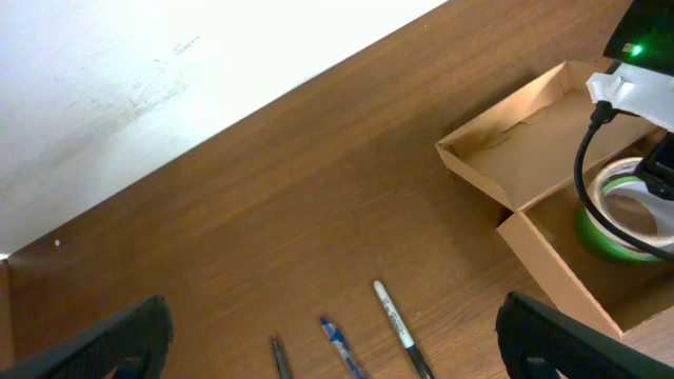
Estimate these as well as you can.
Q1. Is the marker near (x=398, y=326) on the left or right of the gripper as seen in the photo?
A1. right

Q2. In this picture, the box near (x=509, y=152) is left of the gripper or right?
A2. right

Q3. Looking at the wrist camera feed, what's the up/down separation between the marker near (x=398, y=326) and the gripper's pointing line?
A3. 26.3 cm down

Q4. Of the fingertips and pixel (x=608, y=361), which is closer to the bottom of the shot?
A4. pixel (x=608, y=361)

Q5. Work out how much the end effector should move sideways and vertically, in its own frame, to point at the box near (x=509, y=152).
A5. 20.5 cm right, 6.6 cm down

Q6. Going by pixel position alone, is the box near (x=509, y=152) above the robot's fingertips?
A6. yes

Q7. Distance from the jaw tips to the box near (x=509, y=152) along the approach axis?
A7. 31.6 cm

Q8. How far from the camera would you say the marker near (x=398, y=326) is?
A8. 41.8 cm

